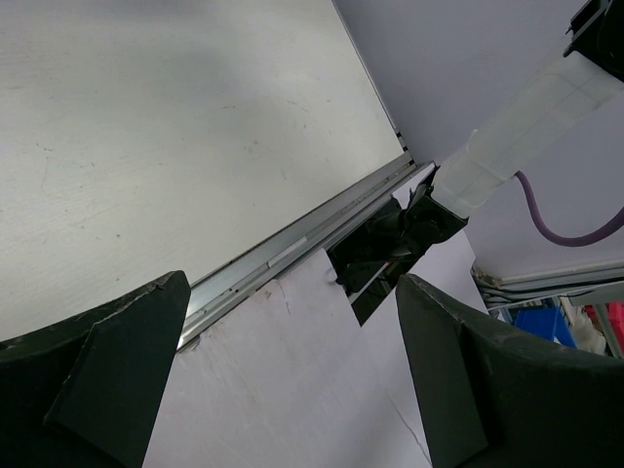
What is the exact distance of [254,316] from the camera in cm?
39.7

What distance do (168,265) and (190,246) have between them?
31 mm

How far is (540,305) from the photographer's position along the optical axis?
2.719 feet

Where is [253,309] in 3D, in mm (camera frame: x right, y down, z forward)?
(-53, 75, 399)

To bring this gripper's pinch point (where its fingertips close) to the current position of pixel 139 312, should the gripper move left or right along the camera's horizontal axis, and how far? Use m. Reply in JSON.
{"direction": "left", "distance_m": 0.041}

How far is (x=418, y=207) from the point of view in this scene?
465 mm

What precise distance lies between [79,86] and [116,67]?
0.04 meters

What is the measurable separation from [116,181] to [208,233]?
97 millimetres

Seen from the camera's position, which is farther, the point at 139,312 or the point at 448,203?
the point at 448,203

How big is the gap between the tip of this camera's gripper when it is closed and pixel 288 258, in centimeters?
30.9

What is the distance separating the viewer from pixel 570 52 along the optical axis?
30.4 centimetres

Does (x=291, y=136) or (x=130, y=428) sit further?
(x=291, y=136)

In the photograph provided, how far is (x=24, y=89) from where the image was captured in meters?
0.31

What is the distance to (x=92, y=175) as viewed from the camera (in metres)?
0.33

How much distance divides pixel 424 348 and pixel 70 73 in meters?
0.37

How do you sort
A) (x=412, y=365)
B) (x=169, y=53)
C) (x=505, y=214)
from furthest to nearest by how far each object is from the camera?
1. (x=505, y=214)
2. (x=169, y=53)
3. (x=412, y=365)

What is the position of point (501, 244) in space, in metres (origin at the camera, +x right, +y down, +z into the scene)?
(0.394, 0.013, 0.762)

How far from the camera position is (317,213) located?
510 millimetres

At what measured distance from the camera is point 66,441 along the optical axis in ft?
0.25

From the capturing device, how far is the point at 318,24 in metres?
0.62

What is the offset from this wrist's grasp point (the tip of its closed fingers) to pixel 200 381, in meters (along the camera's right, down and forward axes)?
(-0.089, 0.113, 0.194)

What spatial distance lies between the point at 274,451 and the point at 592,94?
433 millimetres

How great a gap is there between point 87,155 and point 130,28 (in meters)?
0.15

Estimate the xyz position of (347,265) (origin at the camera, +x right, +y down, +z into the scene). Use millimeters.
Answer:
(58, 37, 515)

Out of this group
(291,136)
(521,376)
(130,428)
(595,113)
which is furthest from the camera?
(595,113)

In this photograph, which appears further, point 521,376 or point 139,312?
point 139,312

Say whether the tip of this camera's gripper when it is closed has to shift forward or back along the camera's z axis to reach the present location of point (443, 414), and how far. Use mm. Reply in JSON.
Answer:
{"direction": "back", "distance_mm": 50}
